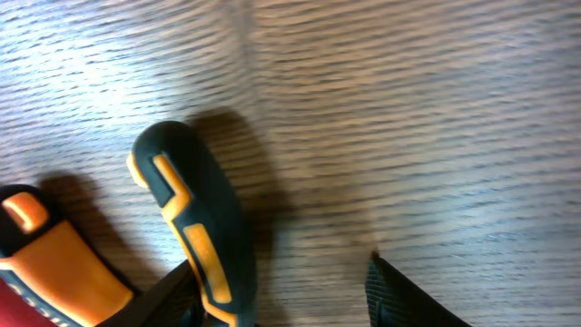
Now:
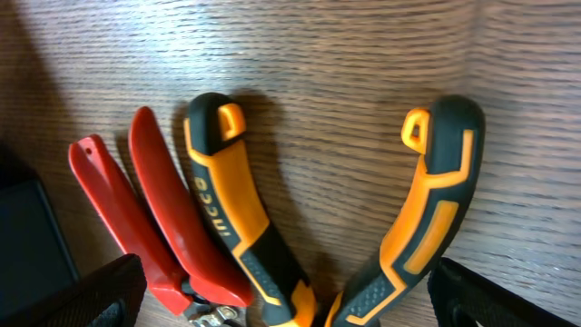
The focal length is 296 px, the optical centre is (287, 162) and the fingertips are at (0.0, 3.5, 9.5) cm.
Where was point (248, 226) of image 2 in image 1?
[96, 312]
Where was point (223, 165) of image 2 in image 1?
[38, 259]
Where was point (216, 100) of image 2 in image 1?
[3, 194]
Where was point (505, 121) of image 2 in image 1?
[308, 136]
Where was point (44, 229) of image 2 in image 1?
out of view
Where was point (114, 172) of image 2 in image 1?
out of view
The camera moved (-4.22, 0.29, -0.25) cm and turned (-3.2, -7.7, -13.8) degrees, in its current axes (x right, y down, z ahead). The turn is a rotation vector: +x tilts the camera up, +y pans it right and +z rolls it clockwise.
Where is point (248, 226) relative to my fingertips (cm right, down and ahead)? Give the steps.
Match in image 1: (96, 312)
Lens distortion: small
Corrected for the turn = (96, 312) rotated by (3.2, 7.7, 13.8) degrees = (127, 241)
Shift in x = 127 - 248 = -121 px
Pixels from centre = 127 - 287 = -160 px
Depth = (focal length · move right - pixels from centre · move ahead) / shift = (296 · (-4.22) - (-160) · (-0.25)) / (-121) = (-1249.12 - 40) / (-121) = -1289.12 / (-121) = 10.7 cm
Right of the camera = (x - centre x) · depth / focal length = (248 - 287) · 10.7 / 296 = -1.4 cm
Down from the camera = (y - centre y) · depth / focal length = (226 - 162) · 10.7 / 296 = 2.3 cm
From the fingertips = (right, down, depth) - fingertips = (-1.4, 2.3, 10.7) - (0.0, 3.5, 9.5) = (-1.4, -1.2, 1.2) cm
Between the fingers? no
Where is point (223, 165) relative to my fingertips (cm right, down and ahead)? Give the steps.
Match in image 1: (38, 259)
Lens distortion: small
Corrected for the turn = (38, 259) rotated by (3.2, 7.7, 13.8) degrees = (89, 182)
Shift in x = 89 - 223 = -134 px
Pixels from centre = 89 - 287 = -198 px
Depth = (focal length · move right - pixels from centre · move ahead) / shift = (296 · (-4.22) - (-198) · (-0.25)) / (-134) = (-1249.12 - 49.5) / (-134) = -1298.62 / (-134) = 9.7 cm
Right of the camera = (x - centre x) · depth / focal length = (223 - 287) · 9.7 / 296 = -2.1 cm
Down from the camera = (y - centre y) · depth / focal length = (165 - 162) · 9.7 / 296 = 0.1 cm
From the fingertips = (right, down, depth) - fingertips = (-2.1, 0.1, 9.7) - (0.0, 3.5, 9.5) = (-2.1, -3.4, 0.2) cm
Between the fingers? no
